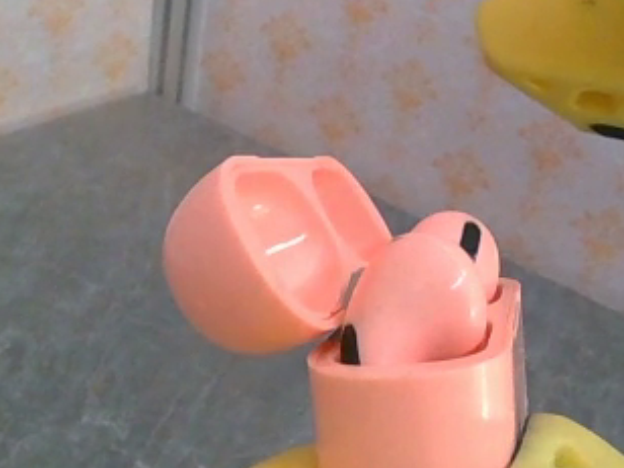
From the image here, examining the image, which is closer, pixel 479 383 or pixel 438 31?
pixel 479 383

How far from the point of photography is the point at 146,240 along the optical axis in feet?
2.033

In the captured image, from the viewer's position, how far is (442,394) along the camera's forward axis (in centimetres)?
7.3

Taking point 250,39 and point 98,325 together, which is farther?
point 250,39

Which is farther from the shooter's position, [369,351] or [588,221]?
[588,221]

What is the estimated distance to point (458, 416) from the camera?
0.074m

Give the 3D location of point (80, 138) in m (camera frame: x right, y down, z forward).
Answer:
(-0.205, -0.086, 0.737)

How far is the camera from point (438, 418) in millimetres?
74

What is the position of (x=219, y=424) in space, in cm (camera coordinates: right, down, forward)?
(-5.2, 10.9, 47.6)

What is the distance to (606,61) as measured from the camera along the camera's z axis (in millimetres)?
156

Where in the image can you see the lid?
[266, 252]

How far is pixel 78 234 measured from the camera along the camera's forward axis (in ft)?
2.012

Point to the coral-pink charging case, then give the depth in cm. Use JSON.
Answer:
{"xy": [414, 444], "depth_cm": 7.4}

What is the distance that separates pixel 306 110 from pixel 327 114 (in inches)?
0.95

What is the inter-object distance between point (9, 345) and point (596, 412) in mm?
379

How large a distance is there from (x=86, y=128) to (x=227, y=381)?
1.140 feet

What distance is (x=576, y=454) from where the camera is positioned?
0.264 feet

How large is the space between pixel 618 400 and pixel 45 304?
15.48 inches

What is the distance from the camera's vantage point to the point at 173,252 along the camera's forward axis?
0.085 meters
